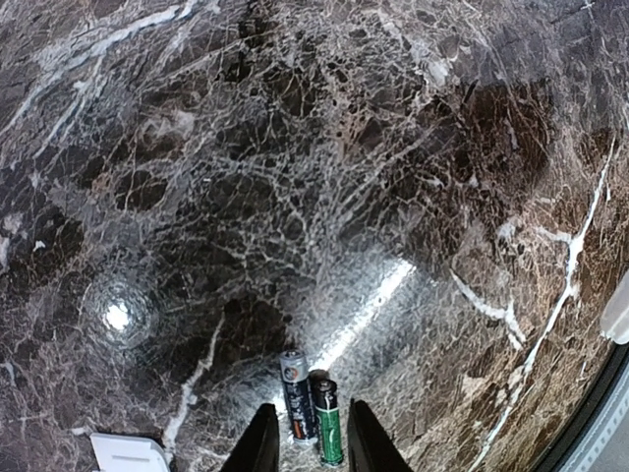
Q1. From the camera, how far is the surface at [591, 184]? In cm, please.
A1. 15.8 cm

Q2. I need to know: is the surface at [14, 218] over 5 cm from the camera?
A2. Yes

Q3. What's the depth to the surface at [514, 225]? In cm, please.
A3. 14.4 cm

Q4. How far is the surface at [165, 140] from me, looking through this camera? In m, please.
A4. 0.109 m

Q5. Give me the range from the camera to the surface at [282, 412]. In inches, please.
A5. 4.9 in

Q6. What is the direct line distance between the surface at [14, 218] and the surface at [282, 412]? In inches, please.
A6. 5.3 in

